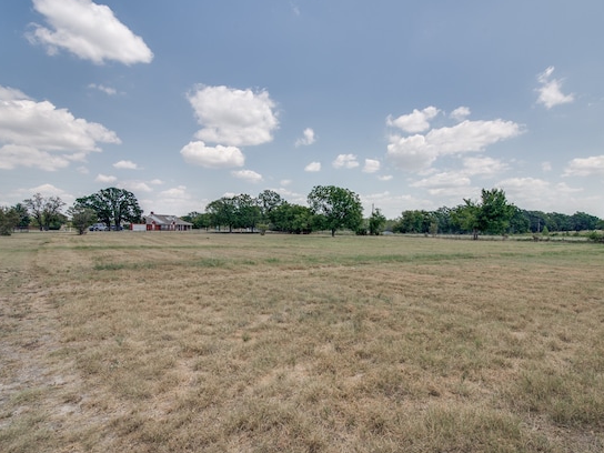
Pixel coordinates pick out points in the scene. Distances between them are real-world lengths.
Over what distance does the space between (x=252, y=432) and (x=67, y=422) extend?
82.7 inches

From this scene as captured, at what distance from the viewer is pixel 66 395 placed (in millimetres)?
4105

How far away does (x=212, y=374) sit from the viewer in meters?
4.46

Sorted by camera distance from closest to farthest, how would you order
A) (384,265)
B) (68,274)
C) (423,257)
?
(68,274) < (384,265) < (423,257)

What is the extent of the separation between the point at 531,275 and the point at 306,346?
42.1 feet

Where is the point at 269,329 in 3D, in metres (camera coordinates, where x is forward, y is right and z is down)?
(6.49, -0.66, 2.20)

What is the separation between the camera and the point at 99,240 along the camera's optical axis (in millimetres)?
41754

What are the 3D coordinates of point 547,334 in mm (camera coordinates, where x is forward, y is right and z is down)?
(5776, 5016, 2207)

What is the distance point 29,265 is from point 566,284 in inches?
1000

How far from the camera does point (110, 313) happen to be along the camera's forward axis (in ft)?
25.7

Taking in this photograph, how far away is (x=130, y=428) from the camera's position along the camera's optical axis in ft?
11.0

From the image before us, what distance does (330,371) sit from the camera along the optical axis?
14.6 ft

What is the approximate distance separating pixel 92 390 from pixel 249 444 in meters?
2.56

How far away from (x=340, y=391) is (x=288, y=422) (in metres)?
0.86

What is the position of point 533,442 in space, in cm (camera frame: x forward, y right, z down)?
(281, 228, 212)

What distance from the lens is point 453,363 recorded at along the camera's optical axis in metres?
4.54

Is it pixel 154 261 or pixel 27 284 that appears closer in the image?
pixel 27 284

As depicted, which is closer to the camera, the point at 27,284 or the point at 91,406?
the point at 91,406

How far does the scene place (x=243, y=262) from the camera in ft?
58.4

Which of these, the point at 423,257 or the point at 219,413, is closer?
the point at 219,413

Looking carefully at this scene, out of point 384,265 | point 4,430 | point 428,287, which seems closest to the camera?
point 4,430

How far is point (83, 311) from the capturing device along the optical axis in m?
8.12

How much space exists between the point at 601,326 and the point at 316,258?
15008 mm
